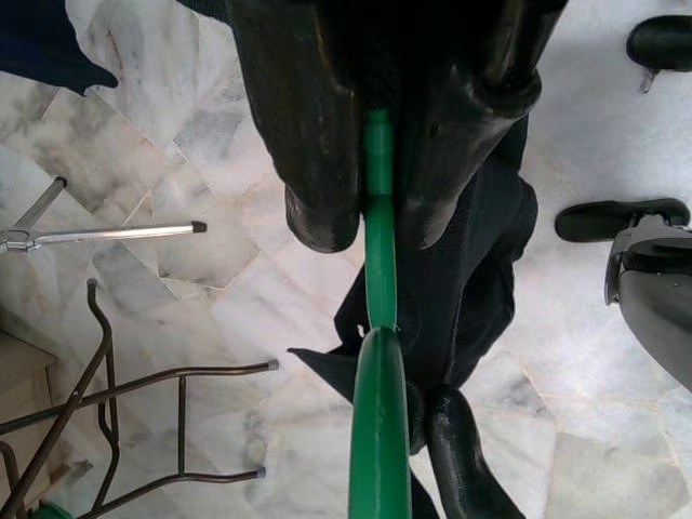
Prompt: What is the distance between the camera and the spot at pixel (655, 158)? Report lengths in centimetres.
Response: I'd say 65.6 centimetres.

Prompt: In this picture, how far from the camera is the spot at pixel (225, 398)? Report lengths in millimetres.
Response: The spot at pixel (225, 398) sits about 1177 millimetres away.

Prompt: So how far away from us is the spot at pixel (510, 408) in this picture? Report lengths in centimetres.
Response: About 89.6 centimetres from the camera.

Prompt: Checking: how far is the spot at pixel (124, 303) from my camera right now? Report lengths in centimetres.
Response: About 117.9 centimetres from the camera.

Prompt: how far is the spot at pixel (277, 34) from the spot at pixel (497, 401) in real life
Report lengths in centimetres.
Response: About 96.0 centimetres.

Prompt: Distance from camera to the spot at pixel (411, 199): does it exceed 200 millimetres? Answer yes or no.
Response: No.

